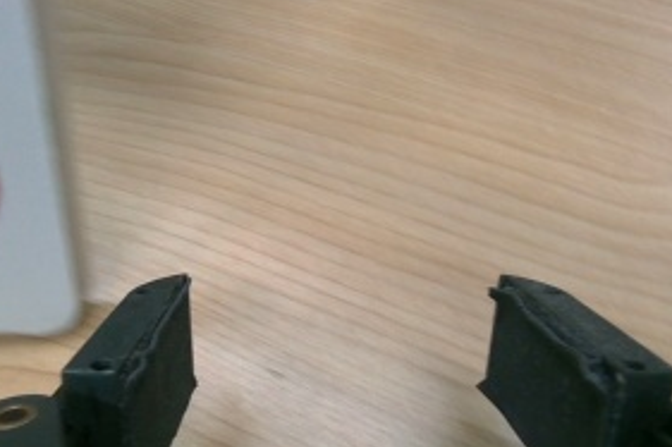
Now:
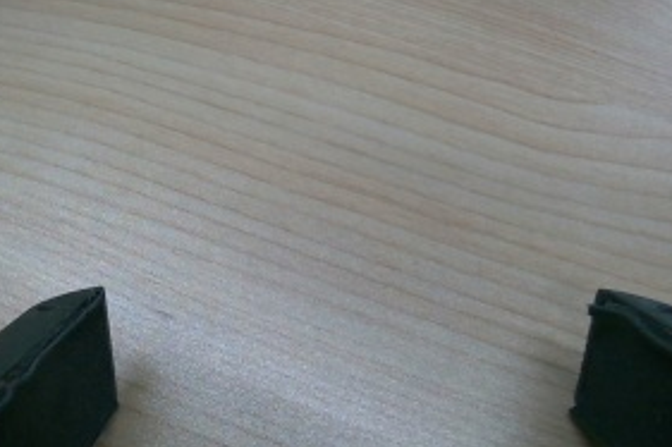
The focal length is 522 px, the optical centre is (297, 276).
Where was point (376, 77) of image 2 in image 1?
[456, 158]
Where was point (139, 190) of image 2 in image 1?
[250, 260]
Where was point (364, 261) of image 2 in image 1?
[451, 330]
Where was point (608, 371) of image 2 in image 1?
on the gripper
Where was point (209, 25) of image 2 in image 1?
[304, 108]
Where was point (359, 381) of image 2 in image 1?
[451, 440]
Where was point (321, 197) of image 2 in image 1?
[410, 269]
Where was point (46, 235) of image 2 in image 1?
hidden
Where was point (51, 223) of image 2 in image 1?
hidden
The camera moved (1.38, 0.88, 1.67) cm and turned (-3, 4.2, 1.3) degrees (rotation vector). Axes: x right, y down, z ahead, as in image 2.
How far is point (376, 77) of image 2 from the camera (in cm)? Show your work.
In image 1: (456, 158)
Lens distortion: small
With the camera's turn undone = (456, 158) rotated by (3, -4.2, -1.3) degrees = (414, 128)
Parallax in y = 128 − 77 = 51 px
Pixels from centre = 128 − 276 = -148 px
Depth = (focal length × move down − pixels from centre × move ahead) / parallax = (522 × 0.88 − (-148) × 1.67) / 51 = (459.36 − (-247.16)) / 51 = 706.52 / 51 = 13.9 cm
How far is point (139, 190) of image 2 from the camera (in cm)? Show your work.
In image 1: (250, 260)
Lens distortion: small
With the camera's turn undone = (250, 260) rotated by (3, -4.2, -1.3) degrees = (210, 234)
Parallax in x = 210 − 139 = 71 px
Pixels from centre = 210 − 297 = -87 px
Depth = (focal length × move right − pixels from centre × move ahead) / parallax = (522 × 1.38 − (-87) × 1.67) / 71 = (720.36 − (-145.29)) / 71 = 865.65 / 71 = 12.2 cm
